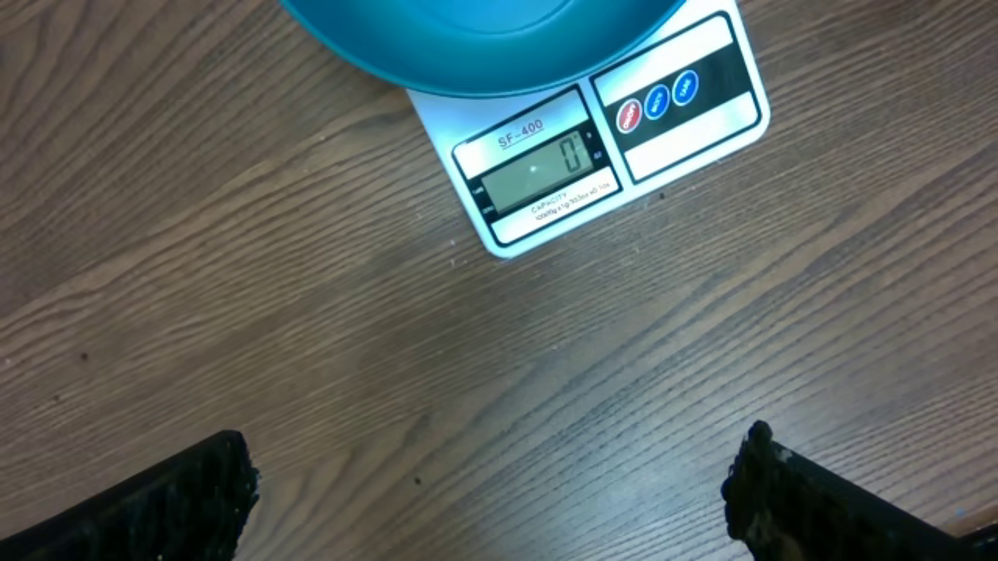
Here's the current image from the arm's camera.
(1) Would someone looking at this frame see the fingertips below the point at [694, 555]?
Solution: No.
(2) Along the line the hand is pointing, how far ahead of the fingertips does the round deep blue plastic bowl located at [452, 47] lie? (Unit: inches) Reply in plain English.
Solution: That'd be 6.9 in.
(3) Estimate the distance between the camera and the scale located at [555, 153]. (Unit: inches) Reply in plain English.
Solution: The camera is 9.7 in from the scale.
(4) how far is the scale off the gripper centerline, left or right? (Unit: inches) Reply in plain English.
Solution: 1.1 in right or so.
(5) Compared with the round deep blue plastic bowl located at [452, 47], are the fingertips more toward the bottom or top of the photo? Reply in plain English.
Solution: The fingertips are nearer the bottom of the photo than the round deep blue plastic bowl located at [452, 47].
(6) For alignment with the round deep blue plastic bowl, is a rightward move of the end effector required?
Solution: No
